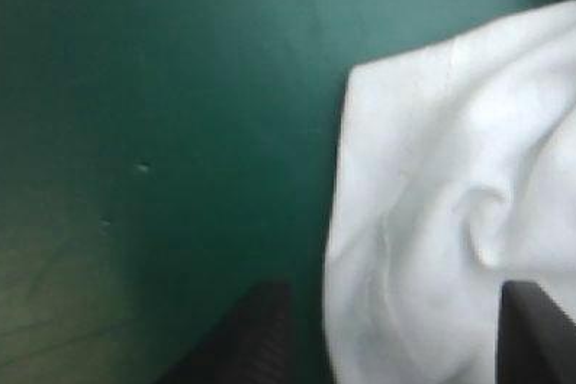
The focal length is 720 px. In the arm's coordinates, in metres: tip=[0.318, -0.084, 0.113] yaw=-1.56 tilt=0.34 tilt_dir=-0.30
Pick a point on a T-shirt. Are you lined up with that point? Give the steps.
T-shirt: at (544, 193)
Going straight down, the gripper lands at: (396, 313)
Gap right in the image ≈ 0.028 m
Gap up in the image ≈ 0.021 m
Image right, in the arm's axes = (cos(yaw), sin(yaw)) = (cos(-1.56), sin(-1.56)) = (0.011, -1.000)
Image up, in the arm's axes = (-sin(yaw), cos(yaw)) = (1.000, 0.011)
Move = gap right · image right + gap up · image up = 0.028 · (0.011, -1.000) + 0.021 · (1.000, 0.011) = (0.021, -0.028) m
Goal = tip + move = (0.318, -0.084) + (0.021, -0.028) = (0.339, -0.112) m
Length of the move = √(0.021² + (-0.028)²) = 0.035 m
Lined up (within 0.02 m)? 0.035 ≥ 0.02, so no
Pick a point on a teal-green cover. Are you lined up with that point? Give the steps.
Teal-green cover: at (125, 51)
Going straight down, the gripper lands at: (396, 313)
Gap right in the image ≈ -0.048 m
Gap up in the image ≈ 0.049 m
Image right, in the arm's axes = (cos(yaw), sin(yaw)) = (cos(-1.56), sin(-1.56)) = (0.011, -1.000)
Image up, in the arm's axes = (-sin(yaw), cos(yaw)) = (1.000, 0.011)
Move = gap right · image right + gap up · image up = -0.048 · (0.011, -1.000) + 0.049 · (1.000, 0.011) = (0.048, 0.049) m
Goal = tip + move = (0.318, -0.084) + (0.048, 0.049) = (0.366, -0.035) m
Length of the move = √(0.048² + 0.049²) = 0.069 m
Lined up (within 0.02 m)? 0.069 ≥ 0.02, so no
